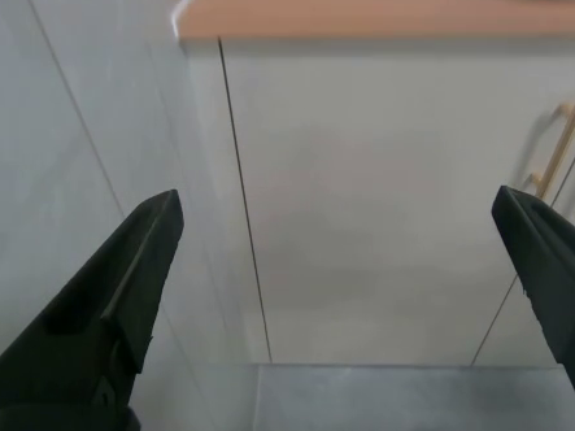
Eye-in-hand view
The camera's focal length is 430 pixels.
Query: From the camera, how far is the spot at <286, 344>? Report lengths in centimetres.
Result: Roughly 76.7 cm.
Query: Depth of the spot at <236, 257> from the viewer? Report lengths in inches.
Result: 24.3 in or so.
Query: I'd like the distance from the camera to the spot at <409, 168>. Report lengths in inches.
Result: About 18.2 in from the camera.
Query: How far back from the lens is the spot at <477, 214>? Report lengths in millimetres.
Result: Maybe 506 mm.
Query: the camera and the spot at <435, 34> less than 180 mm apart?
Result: no
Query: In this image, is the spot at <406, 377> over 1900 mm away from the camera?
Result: no
